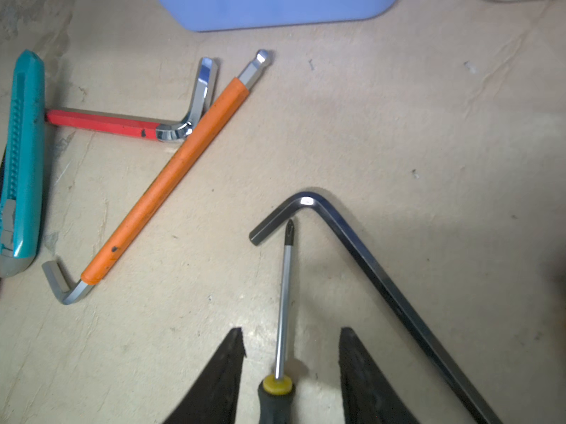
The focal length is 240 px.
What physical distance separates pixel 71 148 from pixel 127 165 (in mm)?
61

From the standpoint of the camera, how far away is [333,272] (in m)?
0.12

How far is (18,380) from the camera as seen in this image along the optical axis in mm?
190

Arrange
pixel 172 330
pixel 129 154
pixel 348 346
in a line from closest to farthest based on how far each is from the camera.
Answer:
pixel 348 346 → pixel 172 330 → pixel 129 154

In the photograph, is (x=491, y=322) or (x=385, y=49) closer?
(x=491, y=322)

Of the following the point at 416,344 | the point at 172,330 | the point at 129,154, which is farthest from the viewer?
the point at 129,154

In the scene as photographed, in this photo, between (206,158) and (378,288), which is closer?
(378,288)

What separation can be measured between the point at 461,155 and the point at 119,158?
0.691 ft

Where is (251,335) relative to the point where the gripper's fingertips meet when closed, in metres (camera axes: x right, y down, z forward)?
(-0.019, 0.014, 0.039)

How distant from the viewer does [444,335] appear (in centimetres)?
10.5

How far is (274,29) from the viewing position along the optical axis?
14.3 cm

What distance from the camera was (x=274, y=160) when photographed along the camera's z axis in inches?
5.39

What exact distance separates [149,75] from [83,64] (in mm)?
71

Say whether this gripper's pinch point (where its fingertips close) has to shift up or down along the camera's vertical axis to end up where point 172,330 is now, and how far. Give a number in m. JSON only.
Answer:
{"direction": "down", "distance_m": 0.019}

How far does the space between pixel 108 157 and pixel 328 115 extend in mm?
160

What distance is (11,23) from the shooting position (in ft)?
0.76

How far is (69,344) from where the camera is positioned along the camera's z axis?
176mm

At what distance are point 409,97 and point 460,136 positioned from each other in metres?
0.03

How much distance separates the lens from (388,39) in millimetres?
122

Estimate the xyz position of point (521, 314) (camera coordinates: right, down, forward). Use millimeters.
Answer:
(100, 40, 97)

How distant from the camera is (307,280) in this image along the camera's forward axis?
0.13 metres

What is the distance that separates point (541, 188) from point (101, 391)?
0.27 m

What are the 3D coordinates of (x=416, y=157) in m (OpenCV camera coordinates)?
(0.065, -0.025, 0.114)

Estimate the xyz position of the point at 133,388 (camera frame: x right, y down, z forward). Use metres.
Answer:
(-0.094, 0.104, 0.156)

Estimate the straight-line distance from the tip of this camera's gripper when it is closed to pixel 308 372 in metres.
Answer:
0.04

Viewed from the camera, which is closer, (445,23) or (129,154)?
(445,23)

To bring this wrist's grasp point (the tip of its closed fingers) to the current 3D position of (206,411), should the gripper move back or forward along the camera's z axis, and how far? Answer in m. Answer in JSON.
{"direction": "back", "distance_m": 0.035}
